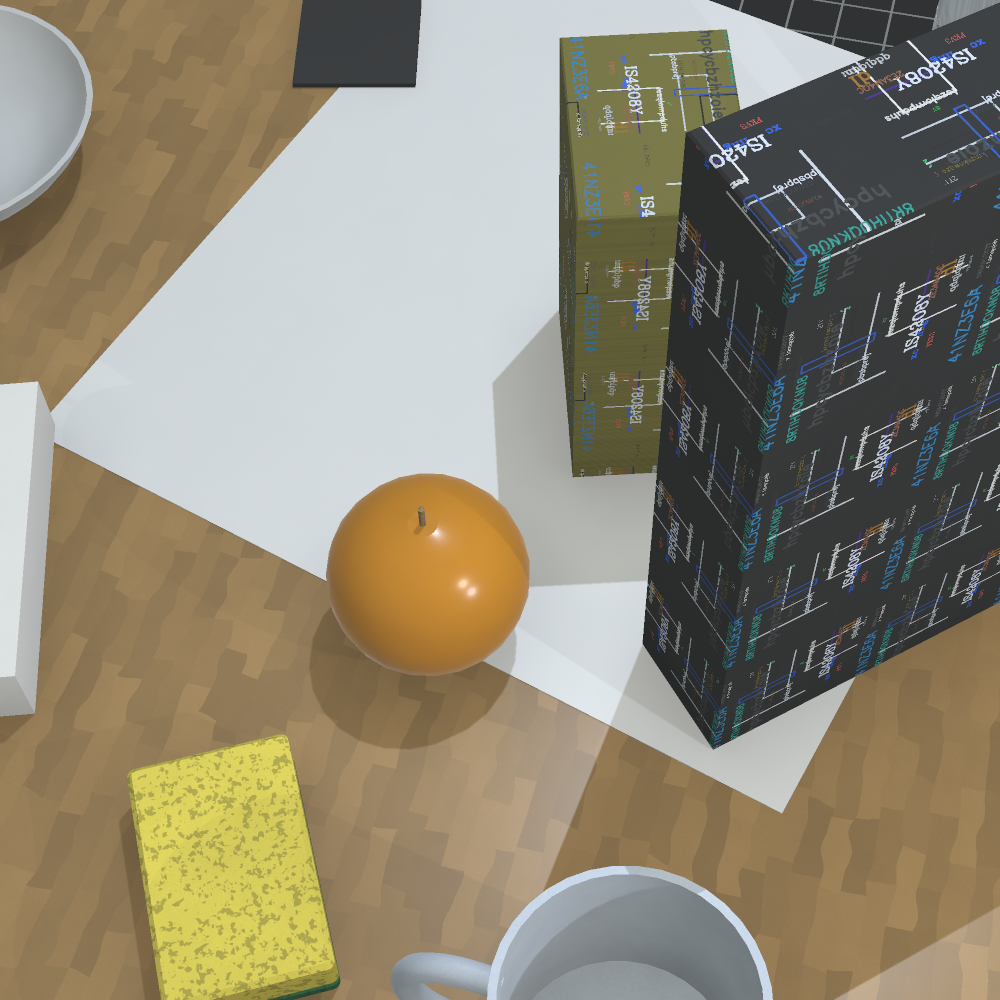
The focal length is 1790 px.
The camera is separated from the box at (625, 227) by 64.8 cm.
From the lens, the sponge at (231, 876) is about 65.8 cm away.
When the tile at (357, 44) and the spot at pixel (639, 426) are compared by camera distance, the farther is the tile at (357, 44).
From where the picture was taken, the spot at pixel (665, 178) is about 65.3 cm away.
The camera is separated from the spot at pixel (575, 337) by 69.9 cm.
The vector from the box at (625, 227) to the sponge at (231, 876) has a length of 27.7 cm.
Going straight from the spot at pixel (965, 387) to the spot at pixel (665, 178) covers 14.5 cm.
distance from the spot at pixel (598, 145) to the tile at (357, 44) is roughly 30.9 cm
